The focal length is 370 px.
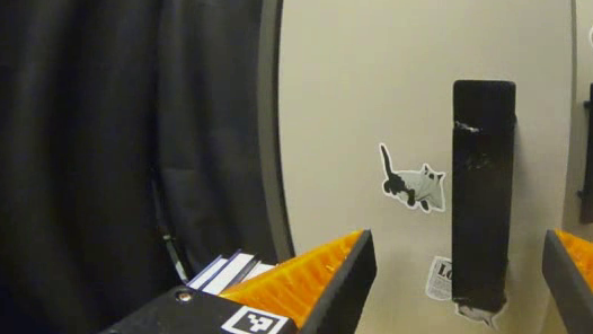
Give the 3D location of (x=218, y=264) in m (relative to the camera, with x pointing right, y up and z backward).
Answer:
(-0.144, -0.184, -0.578)

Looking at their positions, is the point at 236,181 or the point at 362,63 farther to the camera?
the point at 236,181

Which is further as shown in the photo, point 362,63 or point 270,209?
point 270,209

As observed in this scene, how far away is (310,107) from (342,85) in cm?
4.1

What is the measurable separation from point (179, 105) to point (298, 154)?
470 mm

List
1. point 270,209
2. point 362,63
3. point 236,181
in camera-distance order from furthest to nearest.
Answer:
point 236,181 → point 270,209 → point 362,63

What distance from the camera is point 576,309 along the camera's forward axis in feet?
0.264

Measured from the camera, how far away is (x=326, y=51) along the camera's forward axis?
0.804 ft

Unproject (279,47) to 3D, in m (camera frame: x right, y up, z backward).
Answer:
(-0.019, 0.110, -0.294)

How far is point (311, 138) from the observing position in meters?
0.277

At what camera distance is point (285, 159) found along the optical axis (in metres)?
0.314

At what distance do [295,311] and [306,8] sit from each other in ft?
0.791

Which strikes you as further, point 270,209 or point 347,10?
point 270,209

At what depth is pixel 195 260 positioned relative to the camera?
78.8 centimetres

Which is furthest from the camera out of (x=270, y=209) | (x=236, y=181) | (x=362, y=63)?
(x=236, y=181)

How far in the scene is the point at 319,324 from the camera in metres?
0.096

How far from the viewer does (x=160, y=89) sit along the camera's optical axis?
66.8 centimetres

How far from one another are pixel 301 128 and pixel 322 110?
3.3cm

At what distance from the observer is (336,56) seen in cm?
23.7

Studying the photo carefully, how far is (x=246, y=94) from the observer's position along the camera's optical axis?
27.08 inches

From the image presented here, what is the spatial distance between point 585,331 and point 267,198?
0.961 feet

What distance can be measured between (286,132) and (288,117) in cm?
1.4

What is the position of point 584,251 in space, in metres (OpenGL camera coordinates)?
(0.102, -0.045, -0.104)
